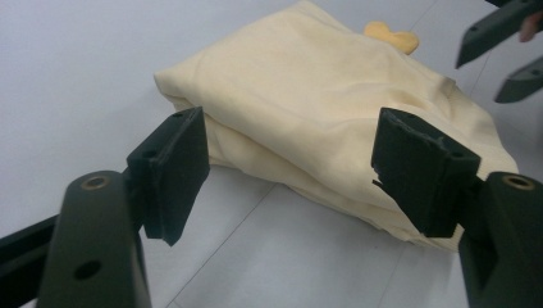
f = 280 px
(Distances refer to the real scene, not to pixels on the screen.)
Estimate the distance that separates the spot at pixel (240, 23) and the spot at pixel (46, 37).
158 millimetres

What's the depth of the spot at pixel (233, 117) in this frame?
155 millimetres

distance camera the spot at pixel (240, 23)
270 millimetres

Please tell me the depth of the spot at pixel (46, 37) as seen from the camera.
212 millimetres

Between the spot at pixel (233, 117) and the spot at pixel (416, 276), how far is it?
153 millimetres

